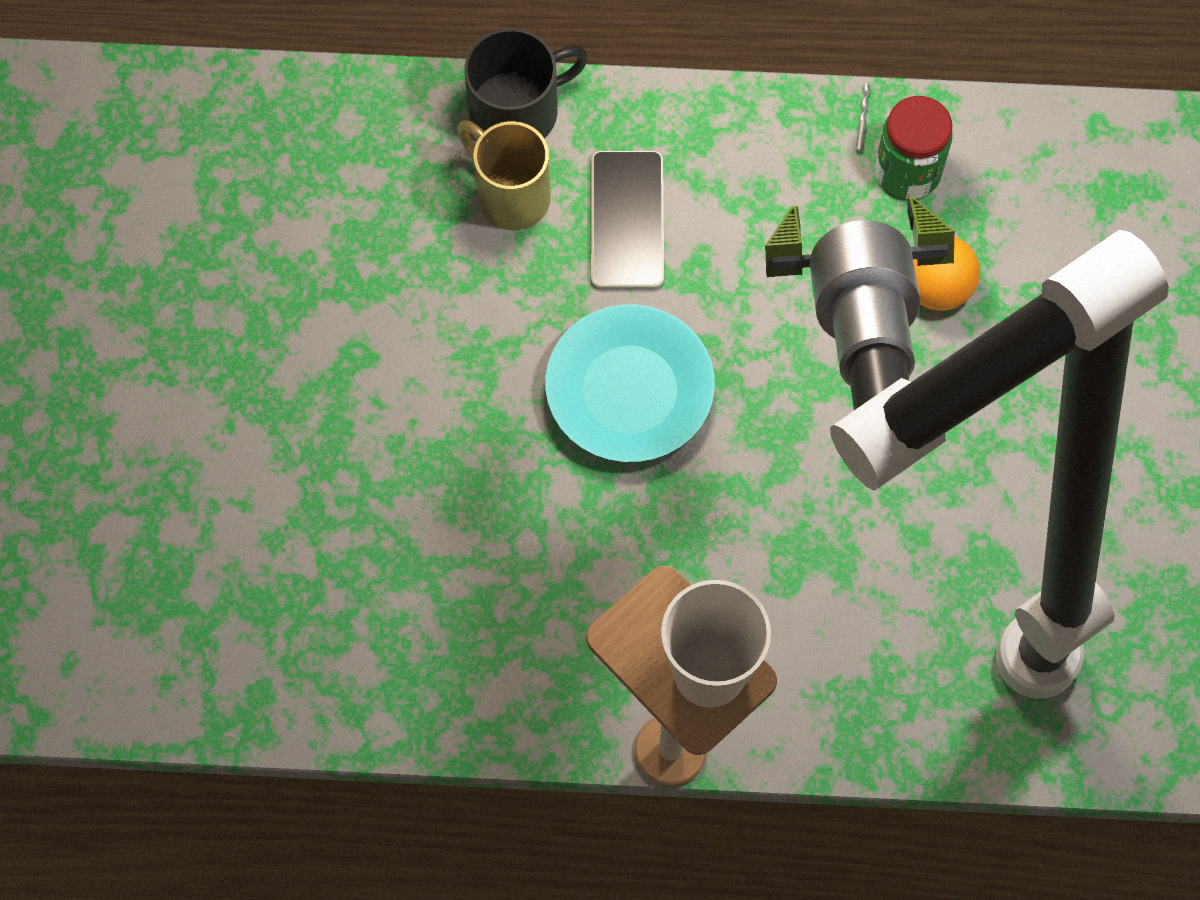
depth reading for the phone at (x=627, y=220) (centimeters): 233
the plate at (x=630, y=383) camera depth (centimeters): 227
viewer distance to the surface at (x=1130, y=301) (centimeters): 159
